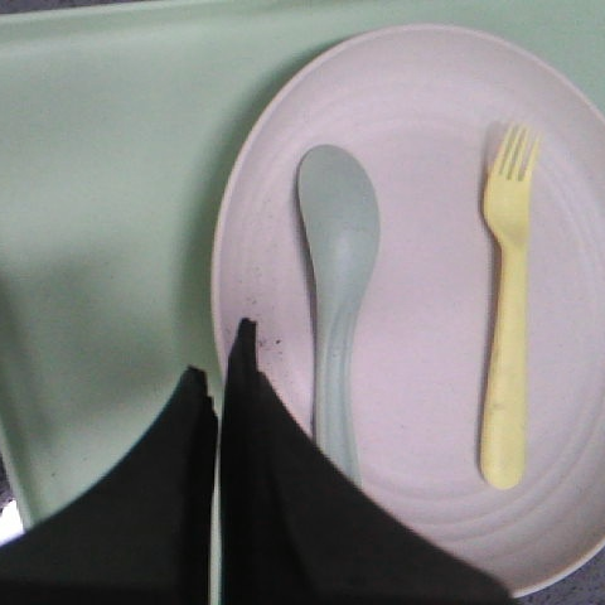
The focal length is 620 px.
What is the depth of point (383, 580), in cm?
5.8
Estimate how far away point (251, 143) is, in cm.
21.2
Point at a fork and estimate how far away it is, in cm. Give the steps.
Position in the image: (502, 456)
Edges: (497, 487), (513, 125)
Size in the image = √((513 - 497)² + (487 - 125)²) = 362 px
Real size ≈ 16.0 cm
Depth = focal length × real size / size in the image = 620 × 16.0 / 362 = 27.4 cm
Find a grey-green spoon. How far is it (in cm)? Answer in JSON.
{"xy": [337, 192], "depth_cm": 23.8}
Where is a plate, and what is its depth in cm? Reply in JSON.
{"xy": [417, 100], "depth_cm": 26.6}
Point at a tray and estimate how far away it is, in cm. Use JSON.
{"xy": [73, 138], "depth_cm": 22.1}
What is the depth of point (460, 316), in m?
0.27
